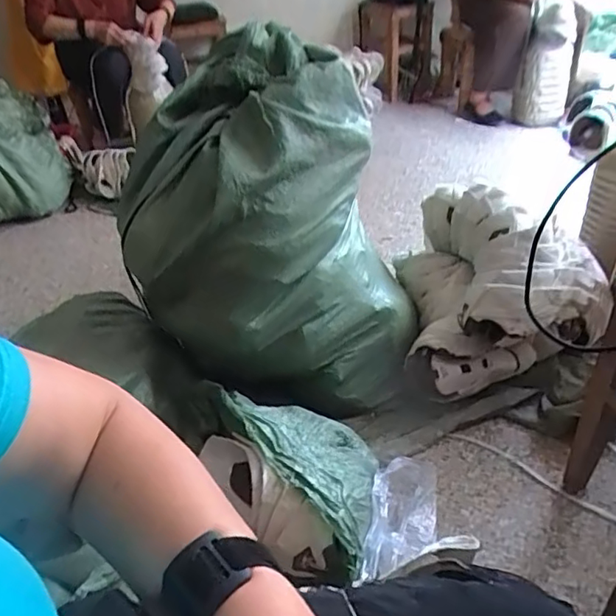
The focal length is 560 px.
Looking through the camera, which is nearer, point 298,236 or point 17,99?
point 298,236

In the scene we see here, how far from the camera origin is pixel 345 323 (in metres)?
1.006

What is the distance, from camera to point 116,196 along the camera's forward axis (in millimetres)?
1968

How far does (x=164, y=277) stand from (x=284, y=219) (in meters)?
0.269

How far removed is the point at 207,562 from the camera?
0.916 ft

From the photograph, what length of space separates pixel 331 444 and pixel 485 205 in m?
0.551

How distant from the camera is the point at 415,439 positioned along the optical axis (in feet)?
3.345

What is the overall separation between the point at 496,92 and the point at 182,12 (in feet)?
4.802

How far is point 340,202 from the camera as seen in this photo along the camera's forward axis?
0.941 m

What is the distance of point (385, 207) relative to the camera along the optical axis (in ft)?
6.195

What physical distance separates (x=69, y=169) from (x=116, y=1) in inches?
24.84

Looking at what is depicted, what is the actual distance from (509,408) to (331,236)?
46.8 cm

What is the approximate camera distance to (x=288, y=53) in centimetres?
99.2

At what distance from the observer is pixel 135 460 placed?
12.90 inches

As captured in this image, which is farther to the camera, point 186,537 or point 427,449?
point 427,449

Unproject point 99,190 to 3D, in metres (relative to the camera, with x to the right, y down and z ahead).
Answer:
(-0.744, -0.418, 2.006)

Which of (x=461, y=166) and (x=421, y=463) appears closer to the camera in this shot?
(x=421, y=463)

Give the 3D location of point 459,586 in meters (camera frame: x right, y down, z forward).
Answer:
(0.096, 0.176, 0.356)

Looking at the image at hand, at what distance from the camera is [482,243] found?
105.4 cm

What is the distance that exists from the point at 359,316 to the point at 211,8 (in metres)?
2.087

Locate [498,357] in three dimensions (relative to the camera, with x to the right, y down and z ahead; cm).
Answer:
(34.9, 9.0, 103.2)

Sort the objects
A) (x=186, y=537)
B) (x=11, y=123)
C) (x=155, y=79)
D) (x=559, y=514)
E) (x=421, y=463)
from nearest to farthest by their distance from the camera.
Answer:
(x=186, y=537)
(x=559, y=514)
(x=421, y=463)
(x=11, y=123)
(x=155, y=79)

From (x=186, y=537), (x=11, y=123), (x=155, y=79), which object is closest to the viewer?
(x=186, y=537)
